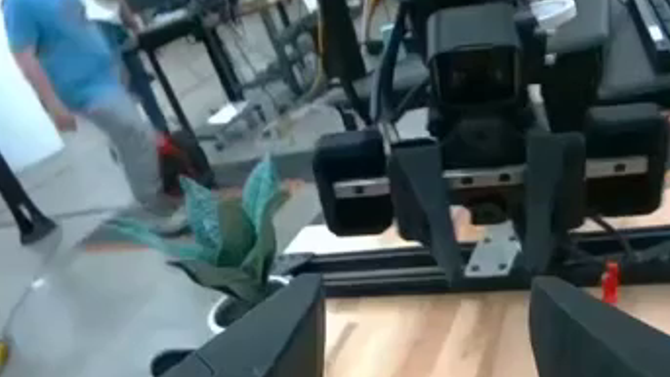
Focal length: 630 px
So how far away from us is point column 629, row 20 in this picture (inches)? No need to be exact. around 42 inches
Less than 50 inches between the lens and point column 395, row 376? yep
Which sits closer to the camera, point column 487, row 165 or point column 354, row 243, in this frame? point column 487, row 165
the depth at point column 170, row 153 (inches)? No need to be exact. around 153 inches
